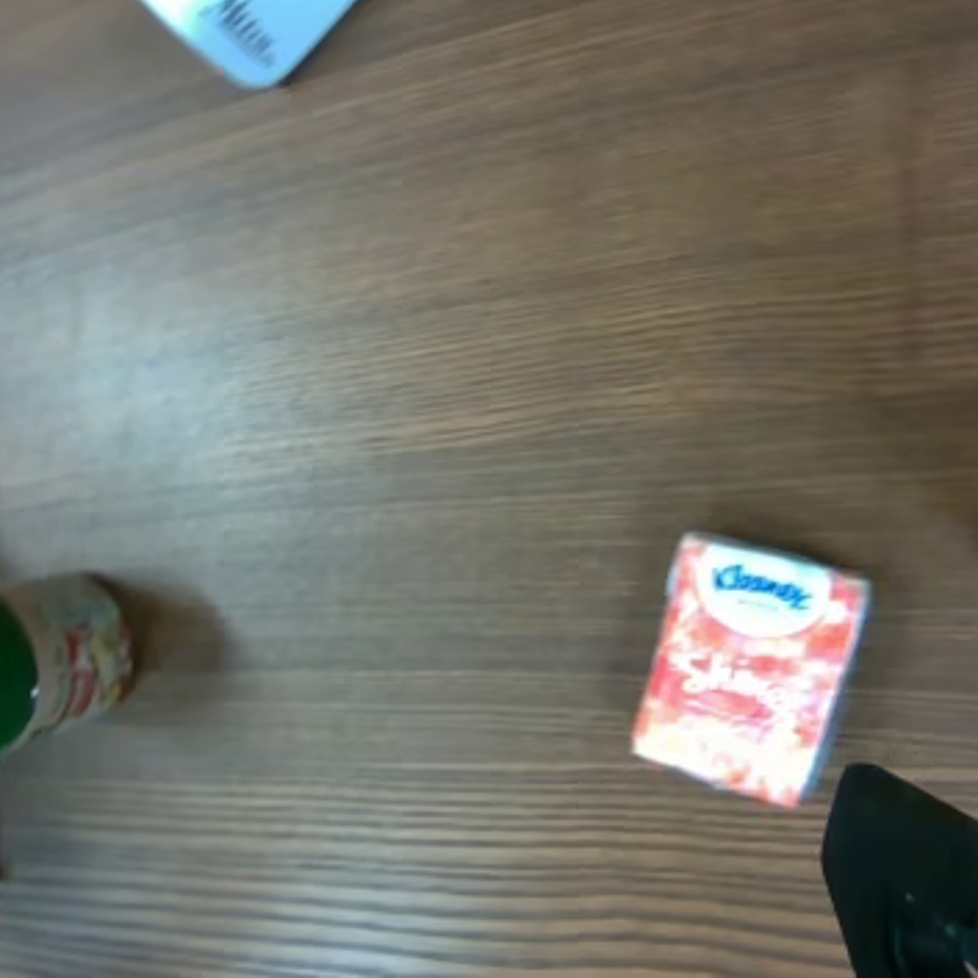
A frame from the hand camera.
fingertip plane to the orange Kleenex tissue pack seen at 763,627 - 6 in
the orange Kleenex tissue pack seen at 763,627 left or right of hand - right
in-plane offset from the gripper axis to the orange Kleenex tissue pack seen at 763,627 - right: 4 in / down: 3 in
